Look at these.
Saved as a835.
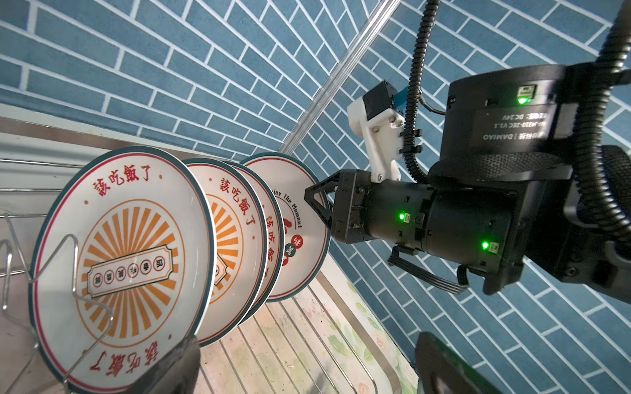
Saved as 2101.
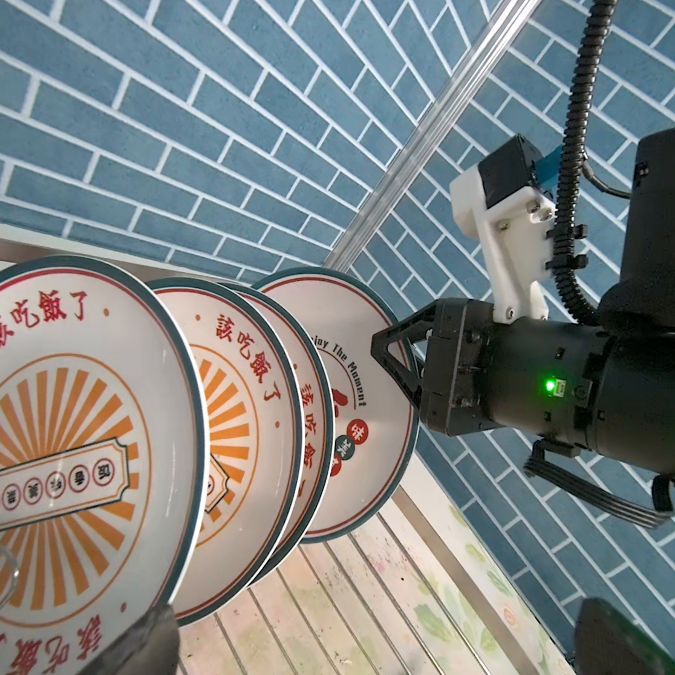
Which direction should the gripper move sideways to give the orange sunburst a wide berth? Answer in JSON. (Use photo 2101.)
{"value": "right"}
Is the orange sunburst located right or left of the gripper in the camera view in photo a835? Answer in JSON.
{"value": "left"}
